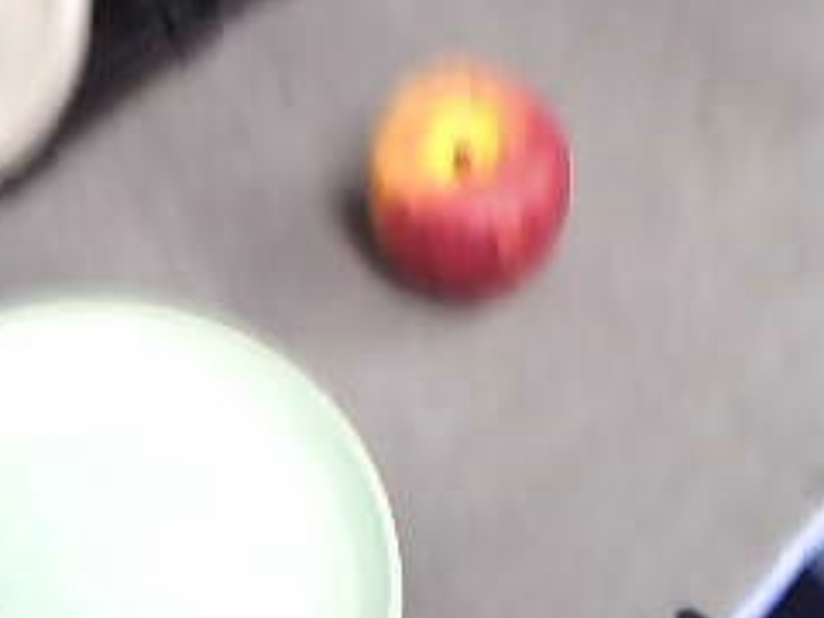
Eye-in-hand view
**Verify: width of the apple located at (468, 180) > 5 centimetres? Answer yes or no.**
Yes.

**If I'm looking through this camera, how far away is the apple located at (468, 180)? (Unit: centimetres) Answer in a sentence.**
The distance from the camera to the apple located at (468, 180) is 52.6 centimetres.

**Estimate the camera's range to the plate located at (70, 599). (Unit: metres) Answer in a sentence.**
The distance from the camera to the plate located at (70, 599) is 0.497 metres.

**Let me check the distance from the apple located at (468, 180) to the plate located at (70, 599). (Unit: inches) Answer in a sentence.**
The 3D distance between the apple located at (468, 180) and the plate located at (70, 599) comes to 7.5 inches.

